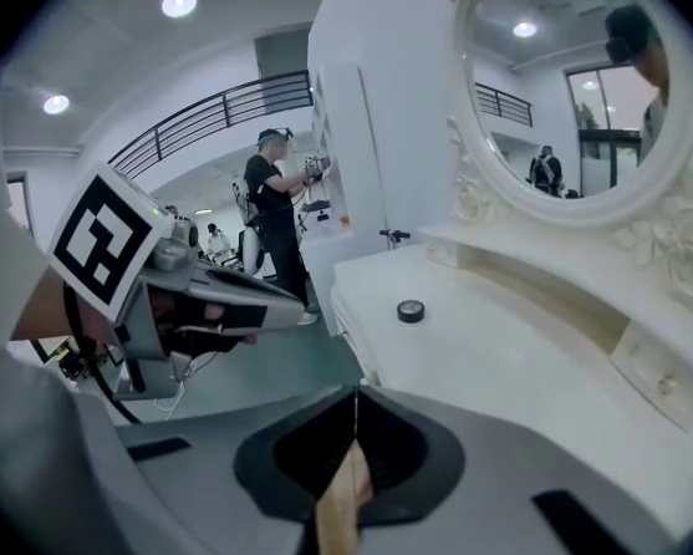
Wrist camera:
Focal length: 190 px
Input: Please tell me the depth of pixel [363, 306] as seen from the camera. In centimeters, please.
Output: ~39.5 centimeters
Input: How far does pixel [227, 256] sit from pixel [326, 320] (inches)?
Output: ~106.9 inches
